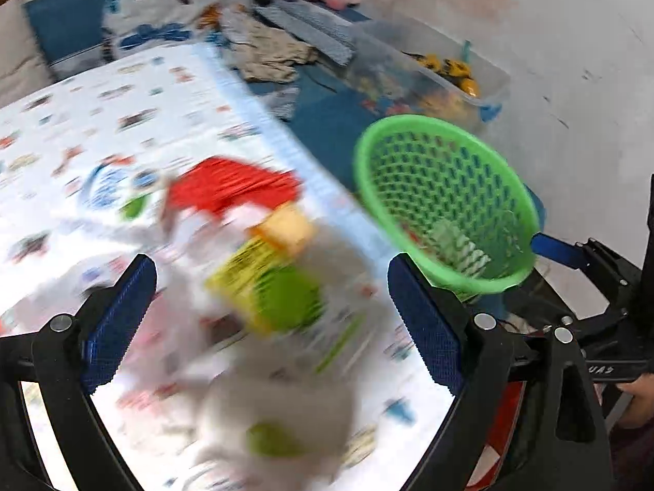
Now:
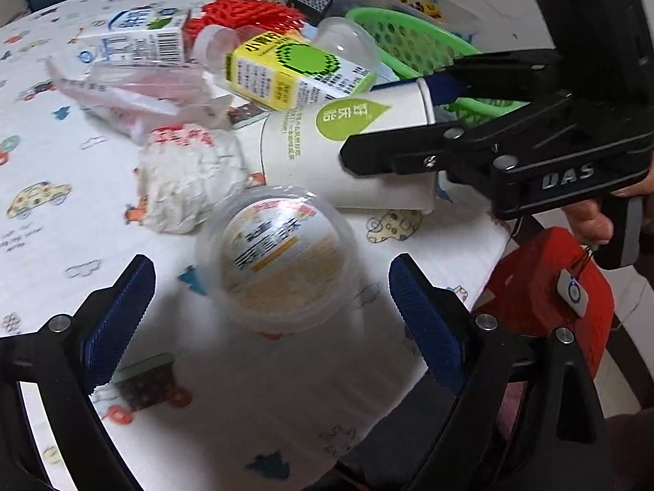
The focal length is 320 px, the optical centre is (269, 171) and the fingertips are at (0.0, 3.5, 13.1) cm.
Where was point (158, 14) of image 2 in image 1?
[136, 182]
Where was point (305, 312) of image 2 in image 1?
out of view
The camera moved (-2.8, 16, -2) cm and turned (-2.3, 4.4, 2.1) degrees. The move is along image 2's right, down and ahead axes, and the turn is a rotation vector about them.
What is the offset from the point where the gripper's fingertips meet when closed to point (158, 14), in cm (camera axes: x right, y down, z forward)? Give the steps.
In image 1: (136, 182)
Lens distortion: too large to triangulate
Estimated depth ≈ 27.5 cm
Right of the camera ≈ -11.0 cm
Down from the camera ≈ -15.6 cm
Offset = (right, down, depth) - fingertips = (-11.0, -15.6, 27.5) - (0.0, 3.5, 13.1) = (-11.0, -19.1, 14.4) cm
Is that point where the fingertips would close? no
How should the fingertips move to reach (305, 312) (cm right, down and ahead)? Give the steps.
In image 1: out of view, so can't triangulate
Estimated depth ≈ 11.9 cm
Right of the camera ≈ 1.4 cm
Down from the camera ≈ 5.7 cm
Offset = (right, down, depth) - fingertips = (1.4, 5.7, 11.9) - (0.0, 3.5, 13.1) = (1.4, 2.2, -1.2) cm
Is that point where the fingertips would close? maybe
